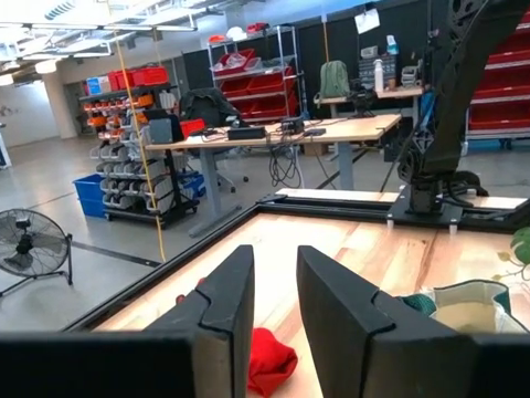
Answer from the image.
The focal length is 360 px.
Measured along the approach axis, the fingertips are short of the red glove at (272,359) by 19.4 cm.
Judging by the wrist camera, the tool tip reaches alignment with the red glove at (272,359) by moving down.
